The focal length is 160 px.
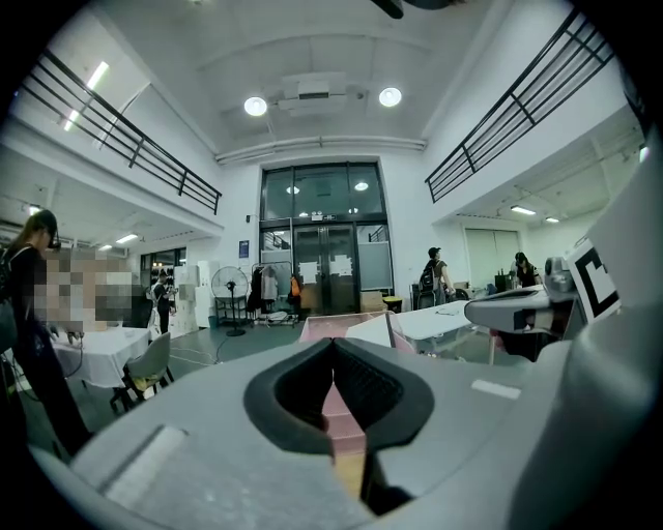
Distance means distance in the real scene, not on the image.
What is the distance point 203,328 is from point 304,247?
3.267 meters

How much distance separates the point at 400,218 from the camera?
145.46 inches

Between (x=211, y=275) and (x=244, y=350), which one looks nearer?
(x=244, y=350)

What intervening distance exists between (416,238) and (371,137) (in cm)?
302.3

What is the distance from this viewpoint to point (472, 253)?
3685mm

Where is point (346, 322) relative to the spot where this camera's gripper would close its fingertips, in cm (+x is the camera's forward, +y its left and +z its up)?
(41.3, -4.9, -15.6)

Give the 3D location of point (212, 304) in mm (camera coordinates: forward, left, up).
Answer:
(3178, 2818, -1021)

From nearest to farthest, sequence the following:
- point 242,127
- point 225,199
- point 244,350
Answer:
point 244,350 → point 242,127 → point 225,199

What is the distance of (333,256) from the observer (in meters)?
3.925

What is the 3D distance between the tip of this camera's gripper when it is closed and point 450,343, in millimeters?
1648

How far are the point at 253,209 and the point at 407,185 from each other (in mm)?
4173

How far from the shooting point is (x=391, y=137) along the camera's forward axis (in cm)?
349.9

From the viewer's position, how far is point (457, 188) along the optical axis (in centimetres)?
270.5

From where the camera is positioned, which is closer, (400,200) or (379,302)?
(379,302)

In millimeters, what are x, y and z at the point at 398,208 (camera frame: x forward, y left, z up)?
(3714, -1755, 1395)

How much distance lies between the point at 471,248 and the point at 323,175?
4886mm

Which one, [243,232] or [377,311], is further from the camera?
[243,232]

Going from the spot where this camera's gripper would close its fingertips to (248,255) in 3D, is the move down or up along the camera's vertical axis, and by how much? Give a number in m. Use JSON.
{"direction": "up", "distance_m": 0.239}

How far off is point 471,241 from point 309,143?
214.96 inches

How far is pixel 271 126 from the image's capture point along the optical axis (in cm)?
305.5

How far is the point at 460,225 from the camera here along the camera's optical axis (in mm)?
3722

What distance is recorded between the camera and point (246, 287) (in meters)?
3.175

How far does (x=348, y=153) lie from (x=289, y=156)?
164.7 centimetres

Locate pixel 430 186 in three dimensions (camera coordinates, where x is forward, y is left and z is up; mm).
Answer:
(3607, -2751, 2084)

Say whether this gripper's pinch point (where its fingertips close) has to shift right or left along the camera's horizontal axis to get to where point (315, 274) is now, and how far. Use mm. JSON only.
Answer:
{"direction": "left", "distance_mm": 374}

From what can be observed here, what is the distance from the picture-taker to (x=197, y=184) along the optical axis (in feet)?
9.090

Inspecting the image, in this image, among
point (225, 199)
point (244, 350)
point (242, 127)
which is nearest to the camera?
point (244, 350)
